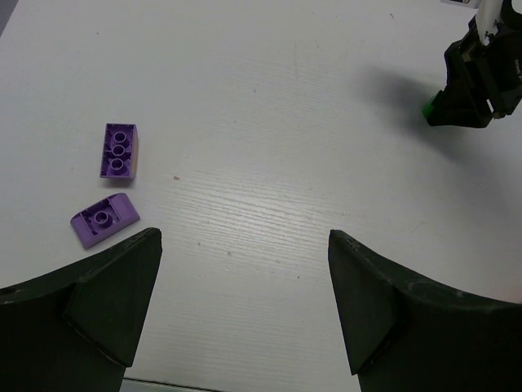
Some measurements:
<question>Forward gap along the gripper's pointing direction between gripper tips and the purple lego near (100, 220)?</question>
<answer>109 mm</answer>
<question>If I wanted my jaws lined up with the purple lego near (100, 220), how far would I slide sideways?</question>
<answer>155 mm to the left</answer>
